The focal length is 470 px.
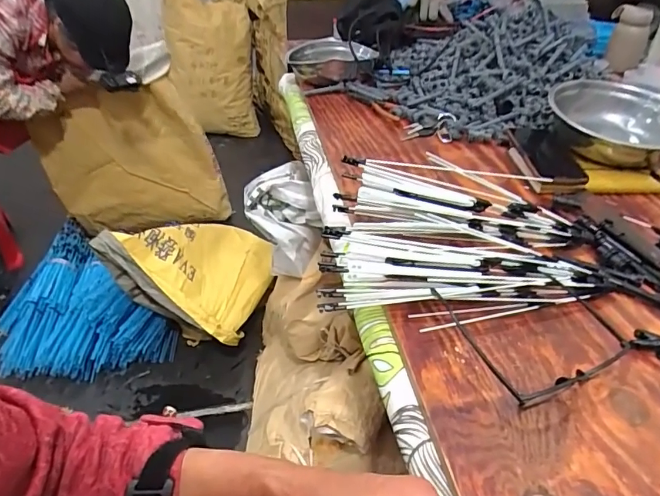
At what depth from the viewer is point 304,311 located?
923 millimetres

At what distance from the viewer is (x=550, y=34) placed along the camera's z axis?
100.2 centimetres

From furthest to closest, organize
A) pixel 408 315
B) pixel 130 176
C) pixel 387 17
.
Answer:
pixel 130 176
pixel 387 17
pixel 408 315

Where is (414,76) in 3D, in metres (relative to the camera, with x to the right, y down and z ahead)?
(0.192, -0.389, 1.066)

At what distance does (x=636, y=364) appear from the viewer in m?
0.460

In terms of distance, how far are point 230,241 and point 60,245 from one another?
64.5 centimetres

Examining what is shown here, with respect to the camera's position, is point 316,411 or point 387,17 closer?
point 316,411

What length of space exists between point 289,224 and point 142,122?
101.3 cm

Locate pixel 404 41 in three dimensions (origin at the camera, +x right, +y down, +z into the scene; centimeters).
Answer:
(19.1, -52.7, 119.8)

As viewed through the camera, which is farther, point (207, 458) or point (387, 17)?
point (387, 17)

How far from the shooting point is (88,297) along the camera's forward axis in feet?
4.496

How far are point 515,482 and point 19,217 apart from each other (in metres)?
2.041

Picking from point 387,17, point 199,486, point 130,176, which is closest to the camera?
point 199,486

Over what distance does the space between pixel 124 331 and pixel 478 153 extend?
3.410ft

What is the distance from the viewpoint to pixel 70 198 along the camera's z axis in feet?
5.977

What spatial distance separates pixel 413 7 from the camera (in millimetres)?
1210

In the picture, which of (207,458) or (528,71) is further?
(528,71)

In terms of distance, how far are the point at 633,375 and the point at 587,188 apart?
354 mm

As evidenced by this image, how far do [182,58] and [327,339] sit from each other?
2.278 m

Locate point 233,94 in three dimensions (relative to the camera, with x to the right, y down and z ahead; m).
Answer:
(-0.571, -0.913, 2.790)

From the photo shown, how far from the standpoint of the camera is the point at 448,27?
1.197 metres

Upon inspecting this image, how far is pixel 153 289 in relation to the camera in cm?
119.5

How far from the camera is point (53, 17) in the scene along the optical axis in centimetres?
136.0
